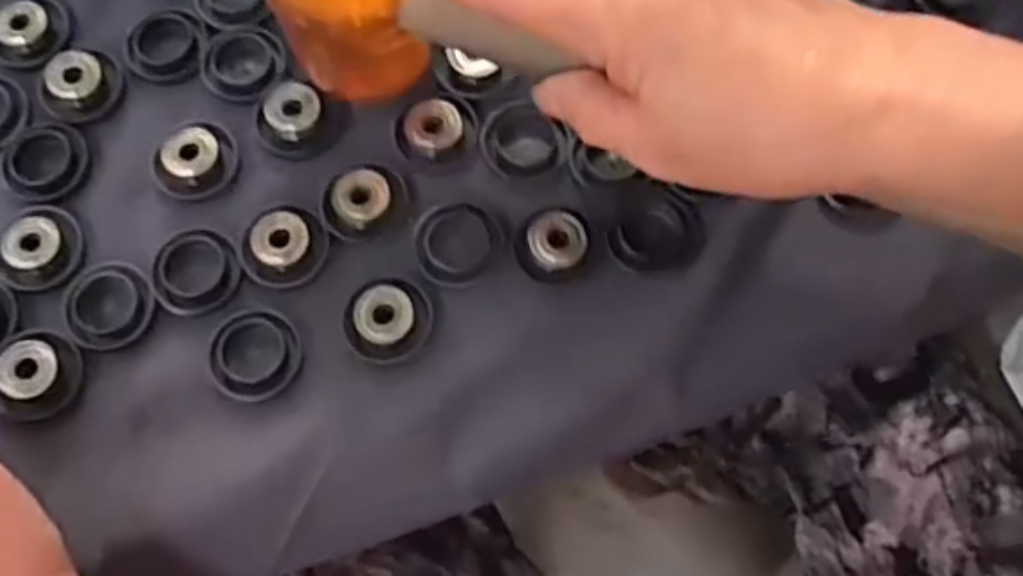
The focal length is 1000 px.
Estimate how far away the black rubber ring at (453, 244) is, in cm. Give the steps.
Endpoints: (415, 244), (501, 244)
Real size ≈ 3.2 cm
Size in pixels = 501 - 415 = 86 px
Depth = focal length × real size / size in pixels = 1000 × 3.2 / 86 = 37.2 cm
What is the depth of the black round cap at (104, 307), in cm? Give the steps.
Endpoints: (64, 307), (155, 307)
Real size ≈ 3.3 cm
Size in pixels = 155 - 64 = 91 px
Depth = focal length × real size / size in pixels = 1000 × 3.3 / 91 = 36.3 cm
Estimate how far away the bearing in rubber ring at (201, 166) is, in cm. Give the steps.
Endpoints: (151, 161), (239, 162)
Real size ≈ 3.4 cm
Size in pixels = √((239 - 151)² + (162 - 161)²) = 88 px
Depth = focal length × real size / size in pixels = 1000 × 3.4 / 88 = 38.6 cm
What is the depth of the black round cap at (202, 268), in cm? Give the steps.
Endpoints: (152, 272), (242, 272)
Real size ≈ 3.4 cm
Size in pixels = 242 - 152 = 90 px
Depth = focal length × real size / size in pixels = 1000 × 3.4 / 90 = 37.8 cm
